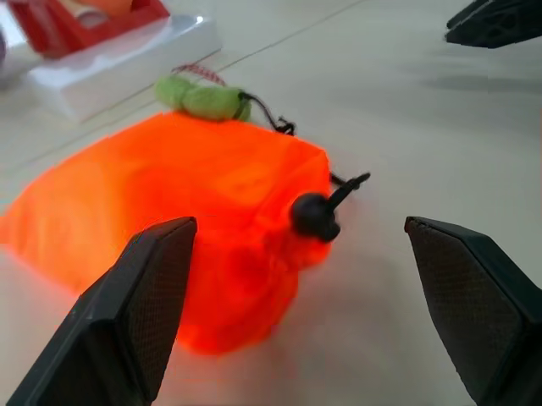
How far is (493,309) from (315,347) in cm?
6.3

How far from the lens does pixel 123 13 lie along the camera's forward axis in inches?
16.61

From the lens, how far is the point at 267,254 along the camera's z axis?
0.115 metres

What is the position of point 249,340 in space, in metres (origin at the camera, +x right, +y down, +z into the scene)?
(-0.007, 0.047, 0.117)

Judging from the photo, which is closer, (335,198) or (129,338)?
(129,338)

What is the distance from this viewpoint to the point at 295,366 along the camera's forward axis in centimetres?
11.1

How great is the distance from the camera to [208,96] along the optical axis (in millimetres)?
207

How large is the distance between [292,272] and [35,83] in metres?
0.327

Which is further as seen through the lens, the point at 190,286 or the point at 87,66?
the point at 87,66

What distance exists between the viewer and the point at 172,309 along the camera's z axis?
80 mm

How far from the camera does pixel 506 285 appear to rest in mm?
63

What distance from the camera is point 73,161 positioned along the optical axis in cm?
16.0

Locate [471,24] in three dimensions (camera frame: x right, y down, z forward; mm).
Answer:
(145, -130, 238)

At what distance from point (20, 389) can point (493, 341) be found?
0.083 m

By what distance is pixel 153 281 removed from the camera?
0.230 feet

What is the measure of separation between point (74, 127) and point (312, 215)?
0.270 metres

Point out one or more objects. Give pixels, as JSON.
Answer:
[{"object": "black cord stopper", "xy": [315, 215]}]

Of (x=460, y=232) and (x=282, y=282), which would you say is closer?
(x=460, y=232)
